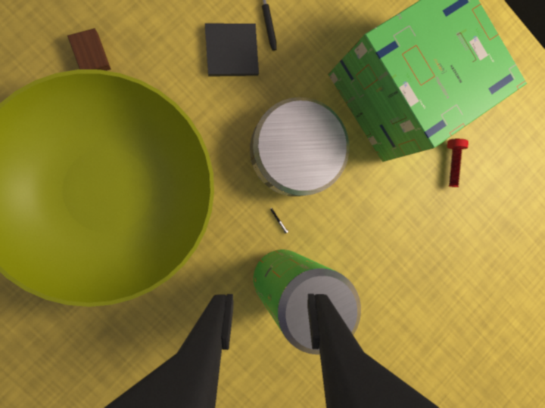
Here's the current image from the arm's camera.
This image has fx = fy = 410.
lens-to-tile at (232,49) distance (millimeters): 371
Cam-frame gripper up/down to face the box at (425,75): up
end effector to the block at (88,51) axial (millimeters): 262
